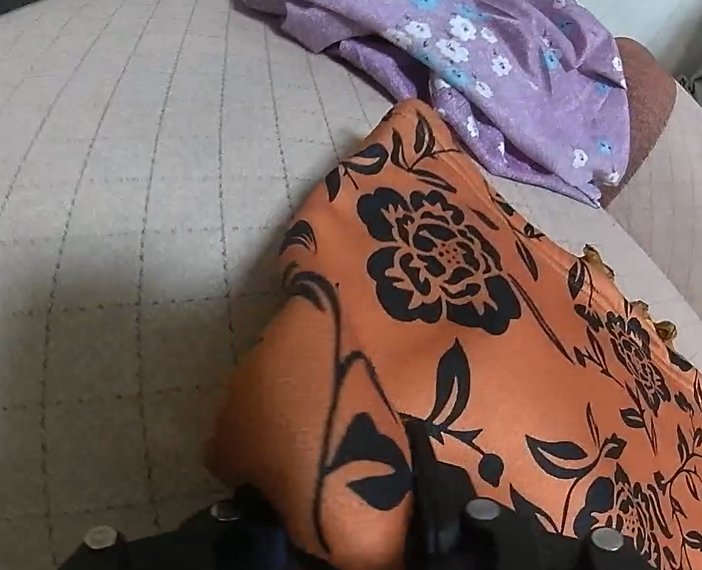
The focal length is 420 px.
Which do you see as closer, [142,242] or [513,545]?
[513,545]

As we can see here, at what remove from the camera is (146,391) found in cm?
12.2

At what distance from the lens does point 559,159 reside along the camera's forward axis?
1.146 ft

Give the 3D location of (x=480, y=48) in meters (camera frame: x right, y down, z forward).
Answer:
(0.108, -0.201, 0.302)

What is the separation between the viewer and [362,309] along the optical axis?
141 mm

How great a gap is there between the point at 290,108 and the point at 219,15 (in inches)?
6.66

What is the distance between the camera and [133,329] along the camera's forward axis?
133 mm

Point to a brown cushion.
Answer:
(647, 87)

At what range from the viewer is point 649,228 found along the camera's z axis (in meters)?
0.446

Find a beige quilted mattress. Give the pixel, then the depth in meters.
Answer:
[45,197], 0.146 meters

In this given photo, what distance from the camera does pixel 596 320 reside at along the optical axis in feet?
0.738

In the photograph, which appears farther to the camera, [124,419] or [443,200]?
[443,200]

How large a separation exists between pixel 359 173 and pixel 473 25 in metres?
0.229

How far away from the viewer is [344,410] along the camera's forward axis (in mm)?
90

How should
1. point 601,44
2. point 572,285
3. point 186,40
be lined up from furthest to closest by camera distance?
1. point 601,44
2. point 186,40
3. point 572,285

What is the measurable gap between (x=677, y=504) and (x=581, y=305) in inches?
5.46

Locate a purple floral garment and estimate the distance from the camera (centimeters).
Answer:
[432,26], 28.8 centimeters

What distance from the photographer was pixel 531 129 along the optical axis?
329mm

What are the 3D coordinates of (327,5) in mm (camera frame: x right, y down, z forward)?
(-18, -228, 284)

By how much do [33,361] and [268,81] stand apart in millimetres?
238
